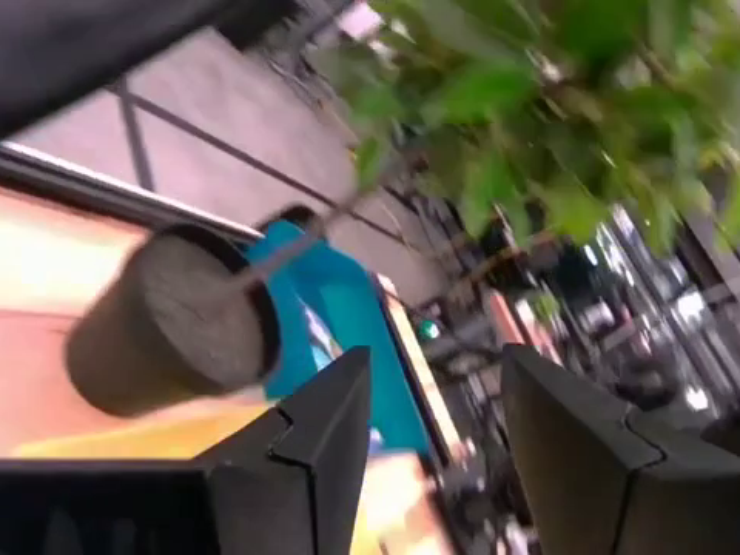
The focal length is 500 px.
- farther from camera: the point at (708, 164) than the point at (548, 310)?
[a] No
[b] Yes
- [a] No
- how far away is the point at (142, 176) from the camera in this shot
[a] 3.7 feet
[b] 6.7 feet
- [b] 6.7 feet
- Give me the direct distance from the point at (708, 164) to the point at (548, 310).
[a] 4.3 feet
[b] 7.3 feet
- [b] 7.3 feet
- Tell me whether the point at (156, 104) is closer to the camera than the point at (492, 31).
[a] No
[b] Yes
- [a] No
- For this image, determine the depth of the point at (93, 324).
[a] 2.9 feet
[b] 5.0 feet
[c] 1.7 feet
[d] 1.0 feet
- [d] 1.0 feet
